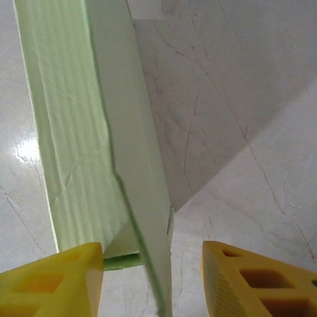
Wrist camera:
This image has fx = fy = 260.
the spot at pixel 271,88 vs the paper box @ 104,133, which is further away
Probably the spot at pixel 271,88.

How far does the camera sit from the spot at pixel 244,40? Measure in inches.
7.6 inches from the camera.

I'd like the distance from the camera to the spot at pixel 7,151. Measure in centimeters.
Somewhere near 20.5 centimeters.

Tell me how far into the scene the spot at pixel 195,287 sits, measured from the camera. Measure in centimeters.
Close to 18.8 centimeters.

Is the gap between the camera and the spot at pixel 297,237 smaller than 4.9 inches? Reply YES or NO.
NO

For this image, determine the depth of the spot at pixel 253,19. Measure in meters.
About 0.193 meters from the camera.

